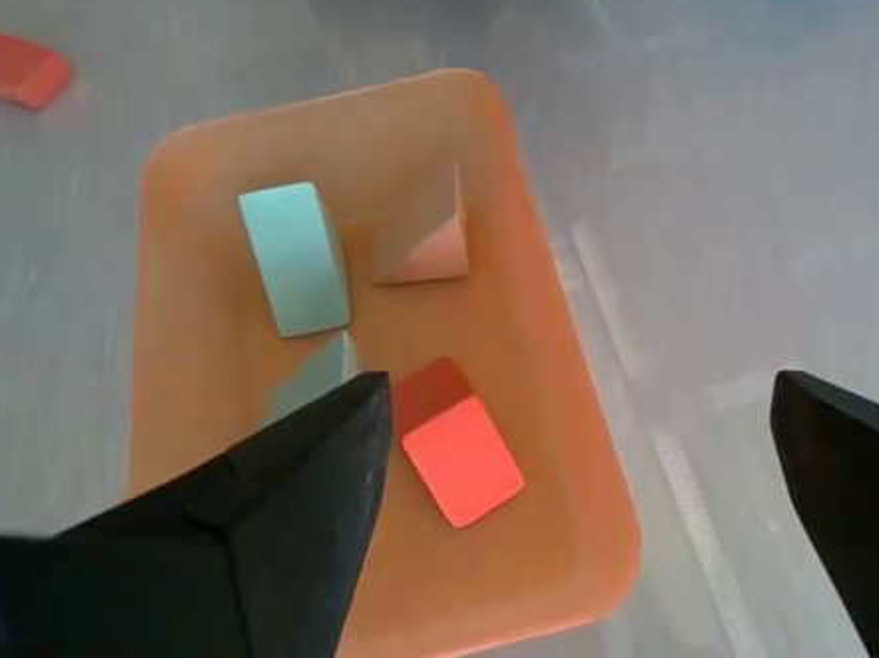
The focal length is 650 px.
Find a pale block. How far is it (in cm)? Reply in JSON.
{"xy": [421, 236], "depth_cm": 24.9}
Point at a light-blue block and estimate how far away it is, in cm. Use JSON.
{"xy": [297, 248], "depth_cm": 24.7}
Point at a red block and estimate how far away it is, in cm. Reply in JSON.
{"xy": [4, 66], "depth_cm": 32.5}
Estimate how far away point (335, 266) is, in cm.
25.4
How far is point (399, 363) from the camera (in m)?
0.252
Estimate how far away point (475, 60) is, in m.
0.333
